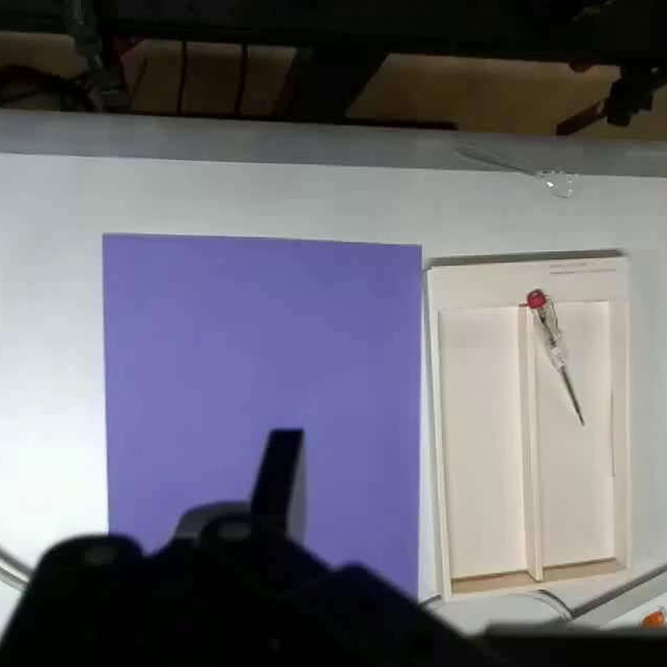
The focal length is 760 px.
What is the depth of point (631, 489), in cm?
70.4
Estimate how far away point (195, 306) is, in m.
0.607
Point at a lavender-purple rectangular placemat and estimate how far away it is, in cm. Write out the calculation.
Pixel: (263, 328)
Endpoints: (107, 410), (418, 416)
Size in the image = sqrt((418 - 107)^2 + (416 - 410)^2) = 311 px
Physical size: about 25.5 cm
Distance = focal length * physical size / size in the image = 760 * 25.5 / 311 = 62.3 cm
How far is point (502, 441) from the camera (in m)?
0.674
